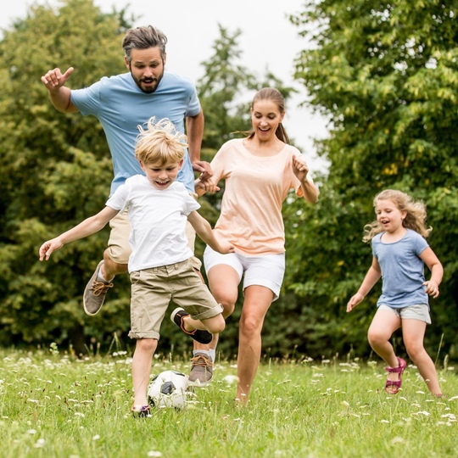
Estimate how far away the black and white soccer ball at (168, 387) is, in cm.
512.5
